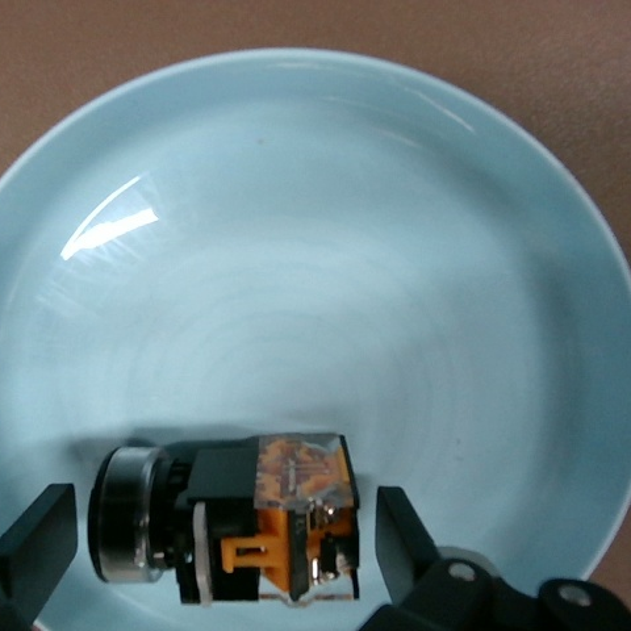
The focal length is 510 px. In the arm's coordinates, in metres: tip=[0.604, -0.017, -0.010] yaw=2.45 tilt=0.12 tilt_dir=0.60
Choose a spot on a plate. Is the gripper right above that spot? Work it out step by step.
Plate: at (260, 242)
Where the gripper would land: (225, 513)
Error right in the image ≈ 0.014 m
Error up in the image ≈ 0.087 m
Image right, in the arm's axes = (cos(yaw), sin(yaw)) = (cos(2.45), sin(2.45)) = (-0.770, 0.638)
Image up, in the arm's axes = (-sin(yaw), cos(yaw)) = (-0.638, -0.770)
Move = error right × image right + error up × image up = 0.014 × (-0.770, 0.638) + 0.087 × (-0.638, -0.770) = (-0.066, -0.058) m
Target = tip + move = (0.604, -0.017) + (-0.066, -0.058) = (0.538, -0.075) m
Length of the move = √((-0.066)² + (-0.058)²) = 0.088 m
Lined up (within 0.02 m)? 0.088 ≥ 0.02, so no
